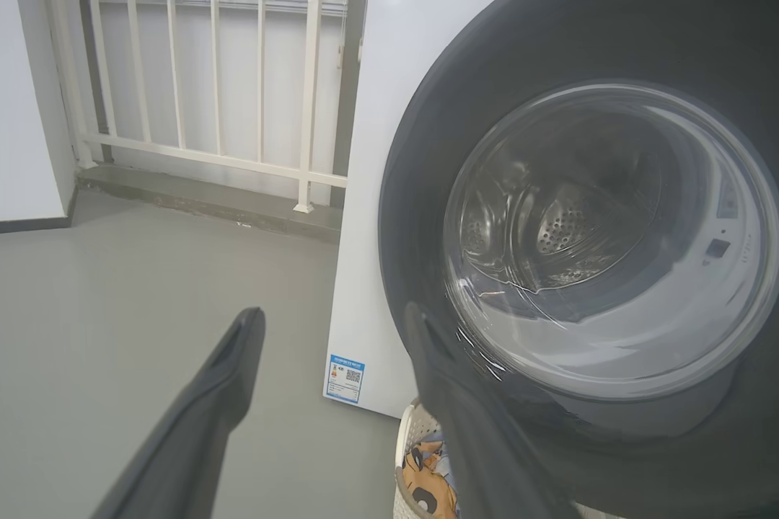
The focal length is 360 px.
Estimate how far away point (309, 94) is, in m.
1.231
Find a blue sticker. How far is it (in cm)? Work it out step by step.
Position in the image: (345, 378)
Edges: (327, 376), (361, 382)
Size in pixels = √((361 - 327)² + (382 - 376)²) = 35 px
Physical size ≈ 6.5 cm
Depth = focal length · physical size / size in pixels = 360 · 6.5 / 35 = 66.9 cm
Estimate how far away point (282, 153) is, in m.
1.400
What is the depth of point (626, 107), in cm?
38.6
